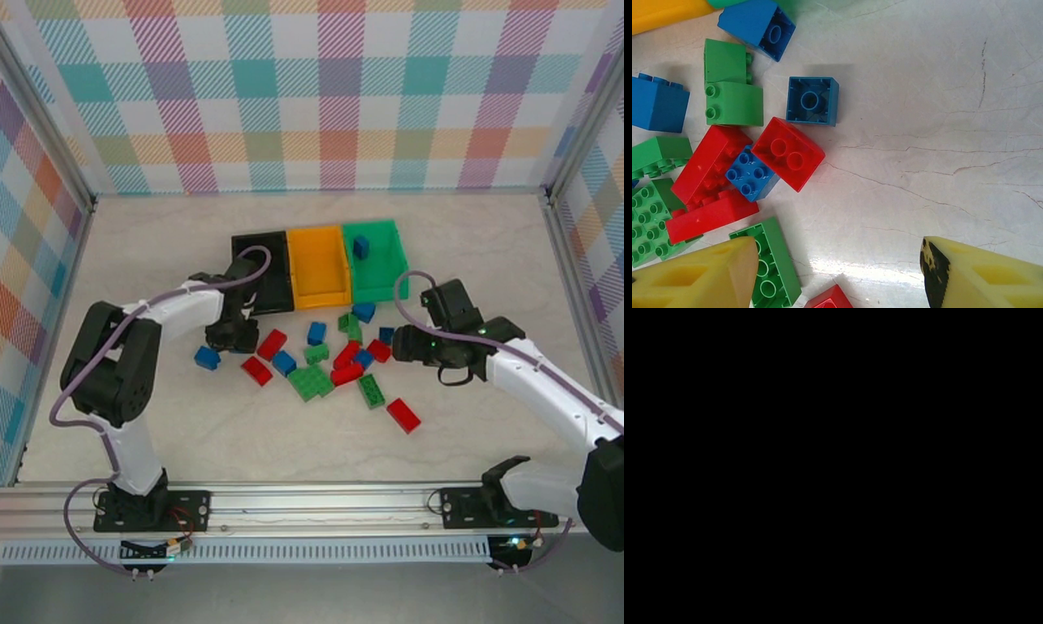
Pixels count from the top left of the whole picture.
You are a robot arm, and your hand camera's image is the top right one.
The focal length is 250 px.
**Question:** Give me the longest visible dimension of the red lego at (787, 153).
A) 4.8 cm
B) 21.1 cm
C) 10.0 cm
**Answer:** A

**Question:** Would a ruler show the red lego at (787, 153) as wider than 8 cm?
A) No
B) Yes
**Answer:** A

**Question:** what is distance of the red lego at (787, 153) to the camera
A) 18.1 cm
B) 34.4 cm
**Answer:** A

